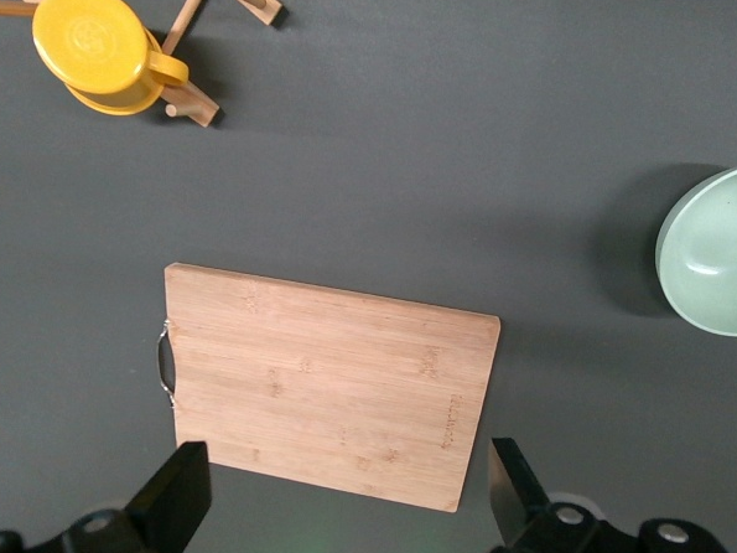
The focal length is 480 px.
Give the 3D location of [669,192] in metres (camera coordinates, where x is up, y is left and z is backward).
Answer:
(0.069, -0.247, -0.386)

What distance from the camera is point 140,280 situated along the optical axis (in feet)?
1.650

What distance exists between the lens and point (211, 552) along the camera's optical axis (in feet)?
2.061

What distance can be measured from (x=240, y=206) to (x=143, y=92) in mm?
124

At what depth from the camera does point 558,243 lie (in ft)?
1.365

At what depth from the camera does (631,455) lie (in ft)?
1.552

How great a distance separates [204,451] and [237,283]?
1.089 ft

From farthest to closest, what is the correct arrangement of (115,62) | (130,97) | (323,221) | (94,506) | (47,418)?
(94,506) → (47,418) → (323,221) → (130,97) → (115,62)

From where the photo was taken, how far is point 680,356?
0.430m

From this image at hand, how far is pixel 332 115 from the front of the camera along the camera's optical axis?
414 millimetres

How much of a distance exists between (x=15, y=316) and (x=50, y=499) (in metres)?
0.274

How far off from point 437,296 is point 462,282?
27mm

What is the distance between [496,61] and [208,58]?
0.240 meters

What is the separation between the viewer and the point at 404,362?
0.465 metres

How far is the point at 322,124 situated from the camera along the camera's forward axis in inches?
16.43

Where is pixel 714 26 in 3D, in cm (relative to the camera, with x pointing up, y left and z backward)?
(18.1, -25.1, -34.5)

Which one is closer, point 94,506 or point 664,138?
point 664,138

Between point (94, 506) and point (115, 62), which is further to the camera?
point (94, 506)

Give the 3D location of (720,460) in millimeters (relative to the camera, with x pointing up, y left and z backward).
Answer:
(-183, -349, -458)

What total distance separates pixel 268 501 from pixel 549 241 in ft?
1.458

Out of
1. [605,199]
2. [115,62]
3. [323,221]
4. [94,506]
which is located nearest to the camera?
[115,62]

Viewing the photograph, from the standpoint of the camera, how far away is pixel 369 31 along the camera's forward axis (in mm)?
387

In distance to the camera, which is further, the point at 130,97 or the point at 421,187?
the point at 421,187
